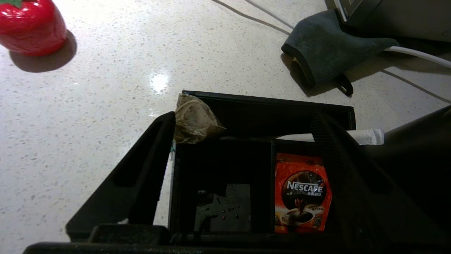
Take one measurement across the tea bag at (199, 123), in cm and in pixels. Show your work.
Actual size ≈ 3.3 cm
Edge pixels: (199, 142), (200, 99)
Apparent size = √((200 − 199)² + (142 − 99)²) = 43 px
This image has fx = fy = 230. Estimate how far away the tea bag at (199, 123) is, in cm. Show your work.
Distance = focal length × actual size / apparent size = 230 × 3.3 / 43 = 17.7 cm
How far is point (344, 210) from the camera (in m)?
0.084
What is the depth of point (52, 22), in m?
0.265
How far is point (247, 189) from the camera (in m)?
0.245
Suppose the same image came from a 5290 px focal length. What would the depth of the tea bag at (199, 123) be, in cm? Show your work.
Distance = focal length × actual size / apparent size = 5290 × 3.3 / 43 = 406.0 cm
